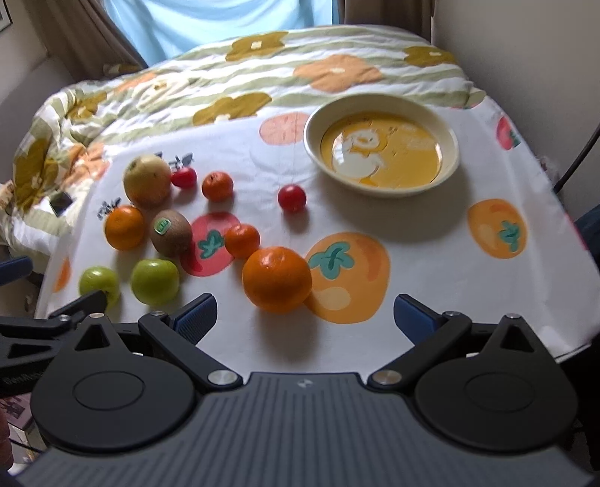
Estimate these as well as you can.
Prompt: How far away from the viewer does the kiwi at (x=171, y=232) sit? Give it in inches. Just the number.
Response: 11.1

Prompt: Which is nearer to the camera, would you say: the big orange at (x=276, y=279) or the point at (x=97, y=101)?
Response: big orange at (x=276, y=279)

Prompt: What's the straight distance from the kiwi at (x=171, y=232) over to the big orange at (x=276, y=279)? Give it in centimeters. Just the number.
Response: 13.8

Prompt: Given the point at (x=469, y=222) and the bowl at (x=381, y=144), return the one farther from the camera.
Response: bowl at (x=381, y=144)

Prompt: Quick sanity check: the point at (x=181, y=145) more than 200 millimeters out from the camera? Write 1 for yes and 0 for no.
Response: 1

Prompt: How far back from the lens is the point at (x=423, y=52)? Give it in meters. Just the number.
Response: 0.871

